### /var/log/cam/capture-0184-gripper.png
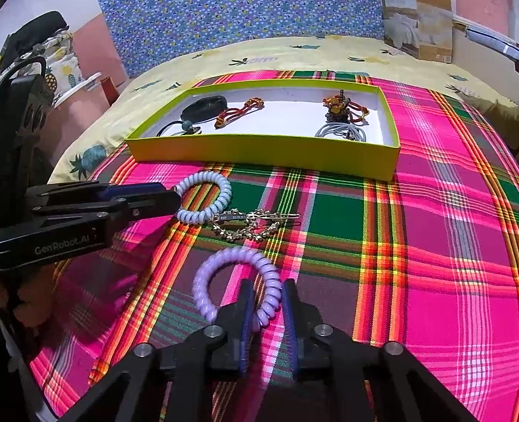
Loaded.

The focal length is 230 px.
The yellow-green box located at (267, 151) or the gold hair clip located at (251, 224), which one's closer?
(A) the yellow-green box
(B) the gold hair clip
(B) the gold hair clip
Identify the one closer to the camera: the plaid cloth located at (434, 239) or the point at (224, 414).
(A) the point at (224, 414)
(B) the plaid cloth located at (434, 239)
(A) the point at (224, 414)
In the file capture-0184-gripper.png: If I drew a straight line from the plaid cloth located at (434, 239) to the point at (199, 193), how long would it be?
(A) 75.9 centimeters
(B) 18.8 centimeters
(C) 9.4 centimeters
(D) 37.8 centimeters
(B) 18.8 centimeters
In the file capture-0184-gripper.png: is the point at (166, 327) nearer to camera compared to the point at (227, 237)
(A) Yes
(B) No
(A) Yes
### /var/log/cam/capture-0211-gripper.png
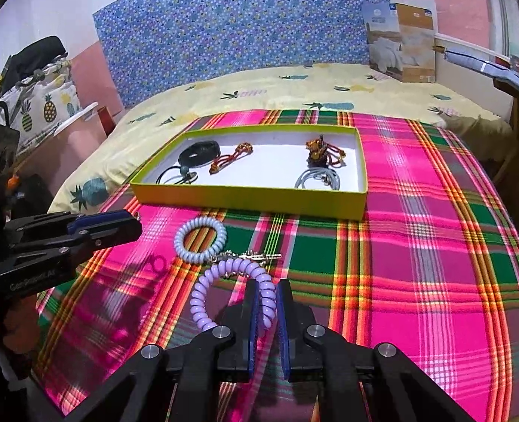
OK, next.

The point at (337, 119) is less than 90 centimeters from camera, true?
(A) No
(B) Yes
(B) Yes
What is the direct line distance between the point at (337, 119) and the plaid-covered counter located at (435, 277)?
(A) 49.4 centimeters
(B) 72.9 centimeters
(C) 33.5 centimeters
(C) 33.5 centimeters
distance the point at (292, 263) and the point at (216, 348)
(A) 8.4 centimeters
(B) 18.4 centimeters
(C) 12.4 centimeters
(C) 12.4 centimeters
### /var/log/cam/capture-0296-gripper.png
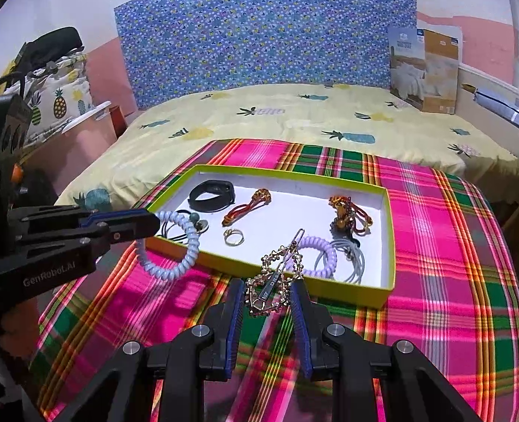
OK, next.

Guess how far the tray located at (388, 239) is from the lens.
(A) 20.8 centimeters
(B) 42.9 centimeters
(A) 20.8 centimeters
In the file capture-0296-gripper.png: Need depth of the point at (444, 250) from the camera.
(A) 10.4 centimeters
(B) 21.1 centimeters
(B) 21.1 centimeters
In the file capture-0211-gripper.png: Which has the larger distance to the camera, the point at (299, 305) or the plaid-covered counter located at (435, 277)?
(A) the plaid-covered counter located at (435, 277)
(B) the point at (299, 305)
(A) the plaid-covered counter located at (435, 277)
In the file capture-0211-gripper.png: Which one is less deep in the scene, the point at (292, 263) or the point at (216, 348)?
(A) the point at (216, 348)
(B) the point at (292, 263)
(A) the point at (216, 348)
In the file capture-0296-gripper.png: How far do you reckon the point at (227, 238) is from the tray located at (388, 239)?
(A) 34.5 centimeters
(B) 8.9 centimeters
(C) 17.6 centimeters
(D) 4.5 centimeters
(C) 17.6 centimeters
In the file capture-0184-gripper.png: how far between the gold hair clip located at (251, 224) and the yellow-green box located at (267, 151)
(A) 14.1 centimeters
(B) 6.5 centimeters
(B) 6.5 centimeters
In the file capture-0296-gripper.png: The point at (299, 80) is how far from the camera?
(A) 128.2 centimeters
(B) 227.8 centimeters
(A) 128.2 centimeters
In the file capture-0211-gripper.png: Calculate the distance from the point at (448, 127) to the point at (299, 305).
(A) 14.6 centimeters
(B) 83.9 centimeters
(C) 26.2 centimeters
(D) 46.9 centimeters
(B) 83.9 centimeters
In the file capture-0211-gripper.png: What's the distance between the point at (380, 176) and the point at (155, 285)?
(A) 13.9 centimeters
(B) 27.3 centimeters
(B) 27.3 centimeters
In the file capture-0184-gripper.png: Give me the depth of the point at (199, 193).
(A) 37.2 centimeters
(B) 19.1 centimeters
(B) 19.1 centimeters
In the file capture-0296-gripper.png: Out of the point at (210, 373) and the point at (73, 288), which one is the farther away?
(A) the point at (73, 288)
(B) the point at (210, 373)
(A) the point at (73, 288)
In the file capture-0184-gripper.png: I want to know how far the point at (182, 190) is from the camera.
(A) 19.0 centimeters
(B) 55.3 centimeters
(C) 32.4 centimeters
(A) 19.0 centimeters
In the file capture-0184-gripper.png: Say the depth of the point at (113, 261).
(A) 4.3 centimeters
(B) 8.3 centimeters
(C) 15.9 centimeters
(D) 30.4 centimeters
(C) 15.9 centimeters
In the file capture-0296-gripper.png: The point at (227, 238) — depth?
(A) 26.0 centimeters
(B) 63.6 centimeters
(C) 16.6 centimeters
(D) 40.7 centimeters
(A) 26.0 centimeters
